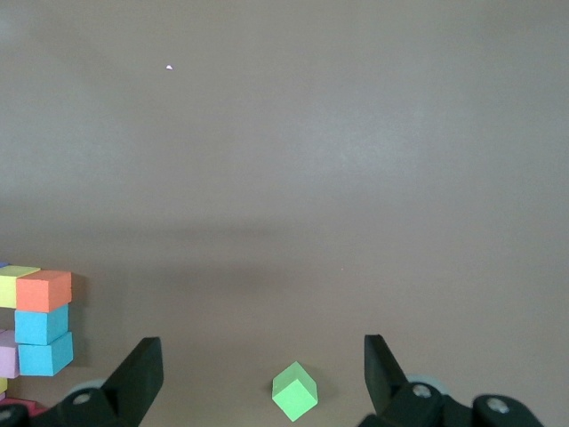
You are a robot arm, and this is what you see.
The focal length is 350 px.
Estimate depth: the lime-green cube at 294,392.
60.8 centimetres
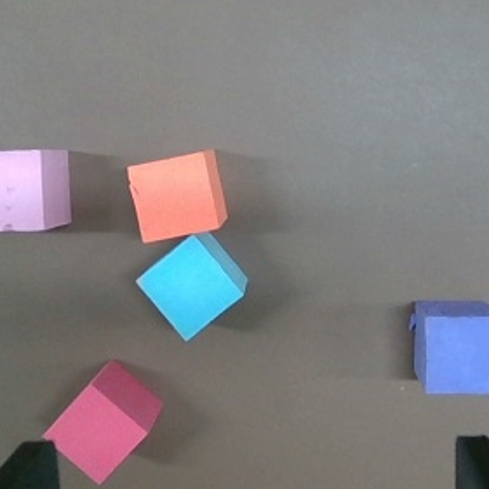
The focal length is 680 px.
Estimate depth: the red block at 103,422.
52.5 centimetres
